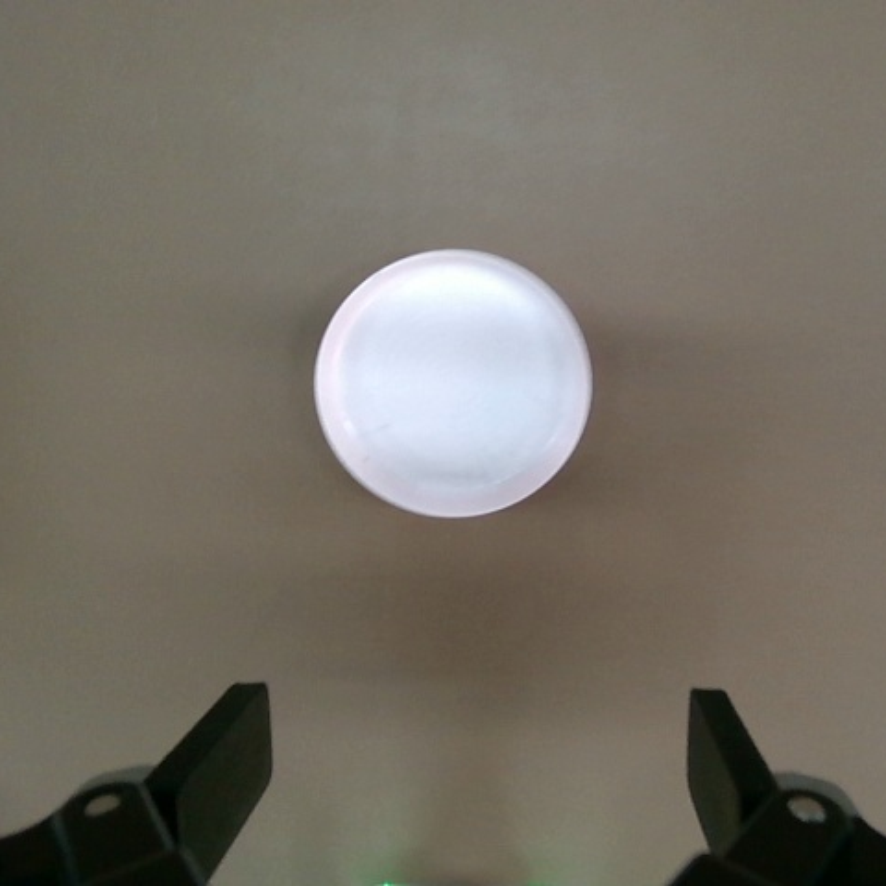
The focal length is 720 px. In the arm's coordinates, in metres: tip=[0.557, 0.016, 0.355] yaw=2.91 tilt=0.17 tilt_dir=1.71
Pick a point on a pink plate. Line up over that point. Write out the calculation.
Pink plate: pixel (453, 384)
Going straight down, the gripper lands at: (479, 393)
Gap right in the image: about -0.018 m
Gap up in the image: about 0.006 m
Image right, in the arm's axes = (cos(yaw), sin(yaw)) = (cos(2.91), sin(2.91)) = (-0.973, 0.230)
Image up, in the arm's axes = (-sin(yaw), cos(yaw)) = (-0.230, -0.973)
Move = gap right * image right + gap up * image up = -0.018 * (-0.973, 0.230) + 0.006 * (-0.230, -0.973) = (0.016, -0.010) m
Target = tip + move = (0.557, 0.016) + (0.016, -0.010) = (0.573, 0.006) m
Length of the move = sqrt(0.016^2 + (-0.010)^2) = 0.019 m
Lined up to begin with (within 0.02 m)? 0.019 < 0.02, so yes
